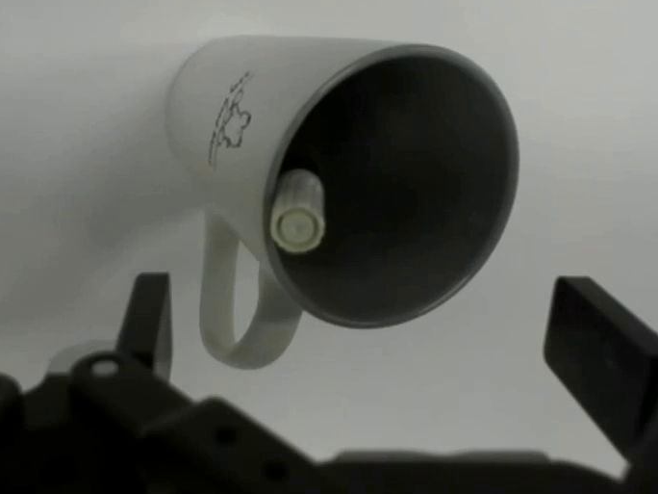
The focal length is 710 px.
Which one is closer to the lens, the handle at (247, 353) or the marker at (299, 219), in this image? marker
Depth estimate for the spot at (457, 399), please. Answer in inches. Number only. 17.3
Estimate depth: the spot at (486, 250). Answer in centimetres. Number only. 22.9
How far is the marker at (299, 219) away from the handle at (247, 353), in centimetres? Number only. 7.4
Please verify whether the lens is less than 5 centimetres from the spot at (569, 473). no
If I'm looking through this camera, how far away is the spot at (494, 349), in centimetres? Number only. 43.8
